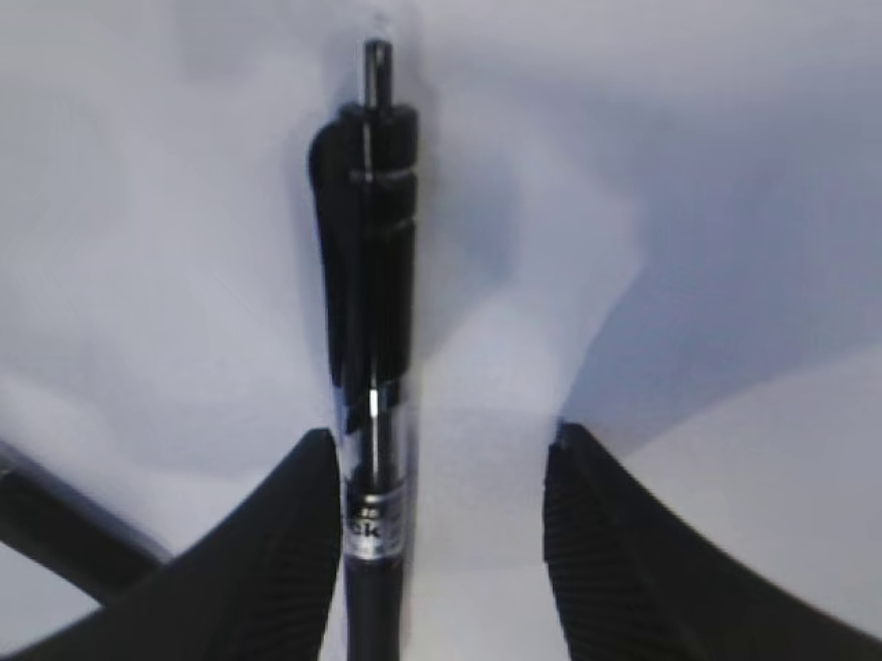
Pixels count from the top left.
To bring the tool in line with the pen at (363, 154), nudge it left.
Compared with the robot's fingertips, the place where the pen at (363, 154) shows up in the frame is higher.
